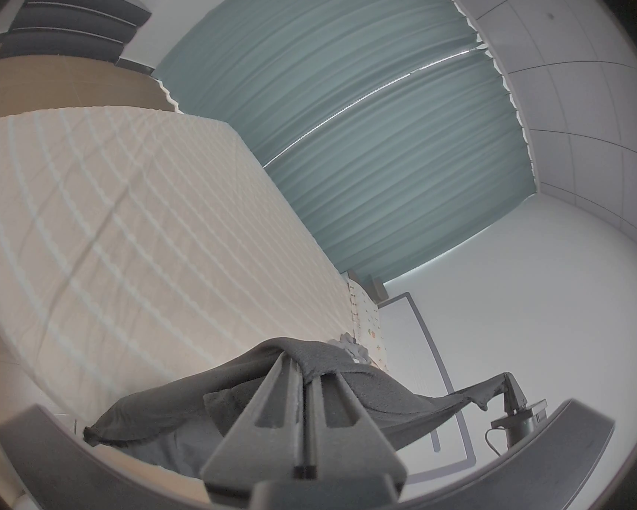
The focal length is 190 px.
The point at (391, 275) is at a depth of 2.09 m.
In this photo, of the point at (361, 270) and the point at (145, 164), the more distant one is the point at (361, 270).
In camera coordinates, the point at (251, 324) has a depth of 0.50 m.
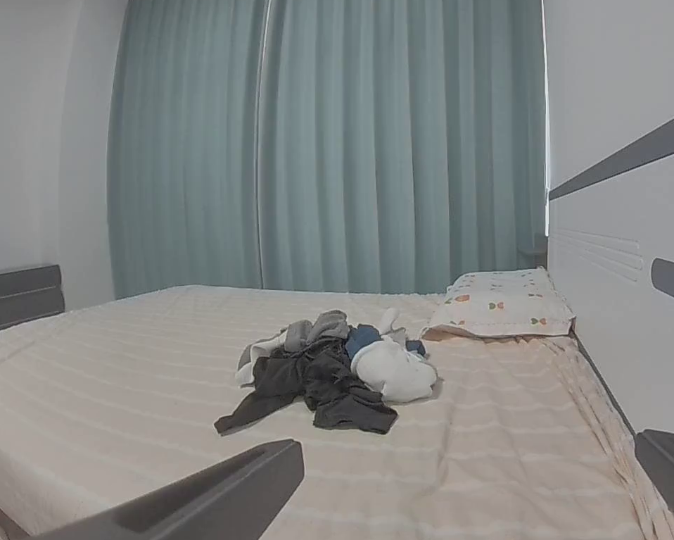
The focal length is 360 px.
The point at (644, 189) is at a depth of 0.37 m.
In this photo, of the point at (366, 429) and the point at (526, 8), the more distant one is the point at (526, 8).
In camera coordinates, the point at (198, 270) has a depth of 2.68 m.
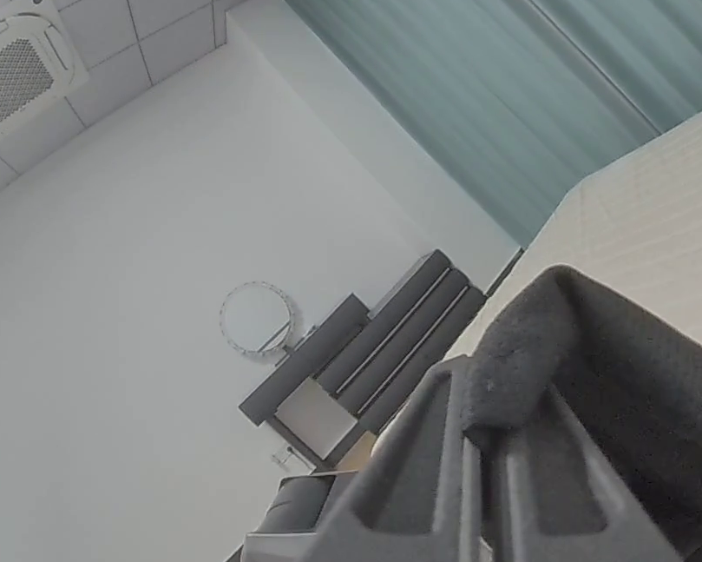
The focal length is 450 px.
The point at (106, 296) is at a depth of 3.19 m.
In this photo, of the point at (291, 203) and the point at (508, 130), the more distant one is the point at (291, 203).
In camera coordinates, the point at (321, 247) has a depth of 3.43 m.
